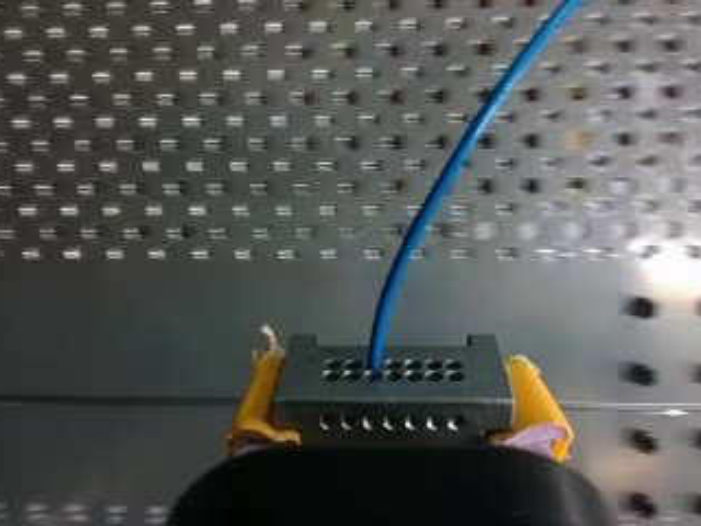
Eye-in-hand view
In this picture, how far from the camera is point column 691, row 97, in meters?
0.282

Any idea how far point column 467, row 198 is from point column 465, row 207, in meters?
0.004

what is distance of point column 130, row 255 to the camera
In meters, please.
0.312

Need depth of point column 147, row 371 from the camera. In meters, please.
0.314

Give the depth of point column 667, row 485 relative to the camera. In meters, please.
0.291

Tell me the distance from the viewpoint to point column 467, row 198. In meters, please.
0.294

